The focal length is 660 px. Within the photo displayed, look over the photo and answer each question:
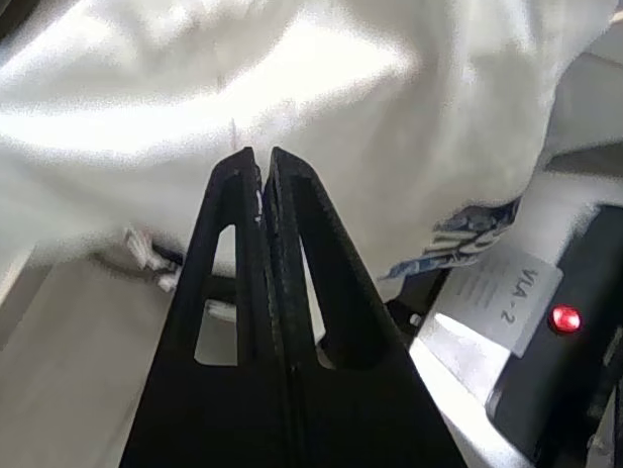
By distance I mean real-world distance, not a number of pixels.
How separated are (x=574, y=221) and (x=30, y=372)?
0.820 meters

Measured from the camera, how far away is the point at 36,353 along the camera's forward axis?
1.033 m

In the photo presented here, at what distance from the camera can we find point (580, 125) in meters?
1.016

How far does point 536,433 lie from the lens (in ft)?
2.342

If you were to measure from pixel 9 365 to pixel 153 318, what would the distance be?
258mm

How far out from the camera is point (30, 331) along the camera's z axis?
1.042 meters

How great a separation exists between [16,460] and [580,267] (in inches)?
33.59

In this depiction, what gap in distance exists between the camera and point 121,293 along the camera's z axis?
1.043m

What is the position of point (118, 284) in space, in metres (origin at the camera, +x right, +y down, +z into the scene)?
(-0.318, 0.084, 1.053)

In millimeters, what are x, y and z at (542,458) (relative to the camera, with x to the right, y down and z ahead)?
(227, 224, 715)

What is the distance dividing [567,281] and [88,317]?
2.299 ft

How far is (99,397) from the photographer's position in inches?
39.80

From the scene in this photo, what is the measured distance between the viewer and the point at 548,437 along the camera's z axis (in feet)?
2.352

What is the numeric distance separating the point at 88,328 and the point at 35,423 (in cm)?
17.1

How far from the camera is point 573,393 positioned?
72.2 centimetres

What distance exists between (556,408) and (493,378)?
0.219 feet

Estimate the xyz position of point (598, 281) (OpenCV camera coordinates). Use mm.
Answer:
(291, 48, 737)

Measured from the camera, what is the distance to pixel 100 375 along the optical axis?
1018mm
